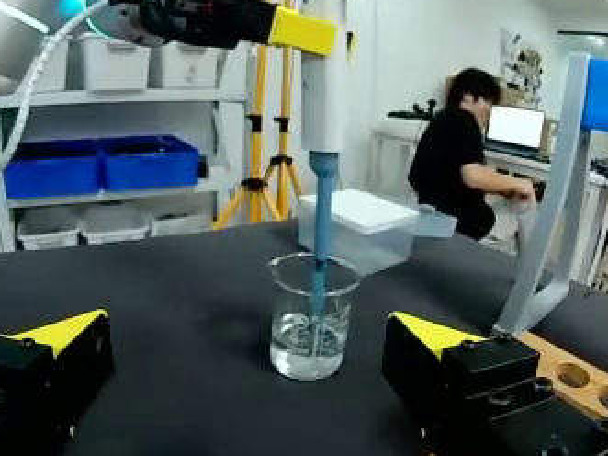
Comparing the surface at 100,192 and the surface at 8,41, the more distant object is the surface at 100,192.
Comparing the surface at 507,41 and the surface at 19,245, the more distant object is the surface at 507,41.
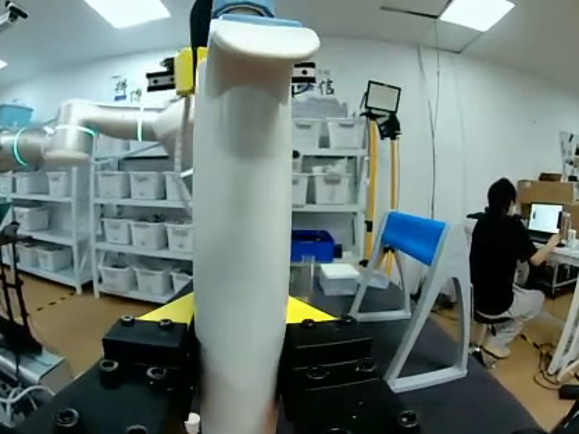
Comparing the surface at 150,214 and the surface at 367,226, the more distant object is the surface at 150,214.
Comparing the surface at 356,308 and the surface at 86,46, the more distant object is the surface at 86,46.
